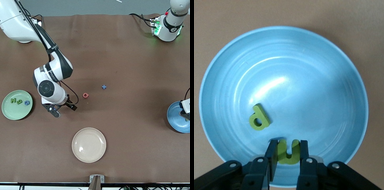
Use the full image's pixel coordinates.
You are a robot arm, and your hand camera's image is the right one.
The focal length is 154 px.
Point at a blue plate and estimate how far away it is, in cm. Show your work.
Pixel: (289, 59)
Edge pixels: (199, 95), (366, 95)
Size in the image = 366 - 199 = 167 px
Physical size ≈ 19.2 cm
Distance from the camera = focal length · physical size / size in the image = 154 · 19.2 / 167 = 17.7 cm
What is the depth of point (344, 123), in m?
0.192
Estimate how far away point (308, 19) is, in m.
0.178
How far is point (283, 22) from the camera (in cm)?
18.2
